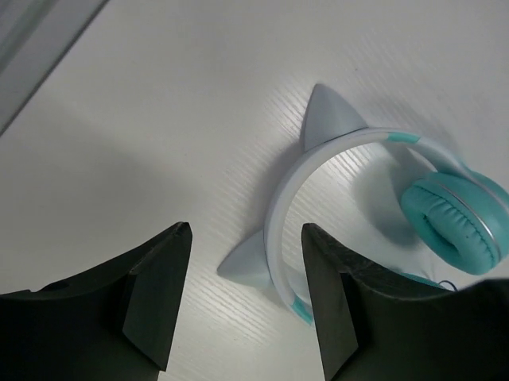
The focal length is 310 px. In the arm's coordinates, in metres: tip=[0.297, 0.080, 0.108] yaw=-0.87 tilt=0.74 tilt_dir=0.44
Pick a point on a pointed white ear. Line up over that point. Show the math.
Pointed white ear: at (331, 118)
Going straight down, the gripper lands at: (221, 194)
Gap right in the picture ≈ 0.088 m
Gap up in the picture ≈ 0.058 m
Picture right, in the arm's axes = (cos(yaw), sin(yaw)) = (cos(-0.87), sin(-0.87)) = (0.645, -0.764)
Picture up, in the arm's axes = (-sin(yaw), cos(yaw)) = (0.764, 0.645)
Move = gap right × picture right + gap up × picture up = 0.088 × (0.645, -0.764) + 0.058 × (0.764, 0.645) = (0.101, -0.030) m
Target = tip + move = (0.297, 0.080) + (0.101, -0.030) = (0.398, 0.050) m
Length of the move = √(0.101² + (-0.030)²) = 0.105 m
Lined up to begin with (within 0.02 m)? 0.105 ≥ 0.02, so no
